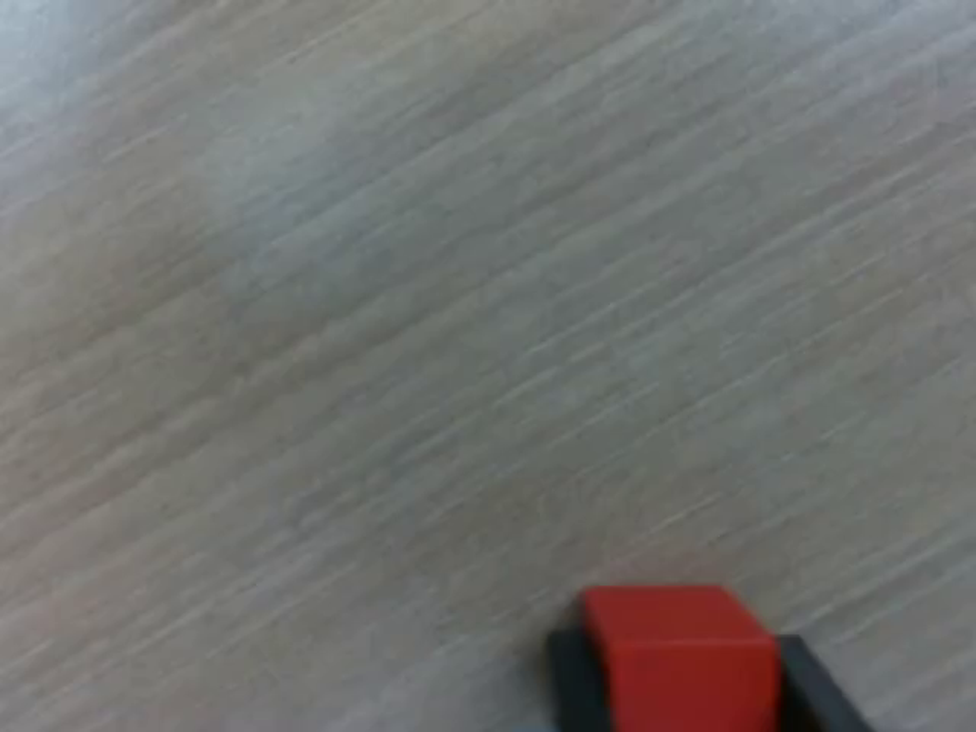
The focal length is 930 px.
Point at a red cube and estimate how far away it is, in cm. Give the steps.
Pixel: (693, 664)
Endpoints: (604, 658), (778, 658)
Size in the image = 778 - 604 = 174 px
Actual size ≈ 2.6 cm
Distance = focal length * actual size / size in the image = 930 * 2.6 / 174 = 13.9 cm
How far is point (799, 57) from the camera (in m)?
0.156
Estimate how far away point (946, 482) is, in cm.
16.6
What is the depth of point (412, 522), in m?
0.162
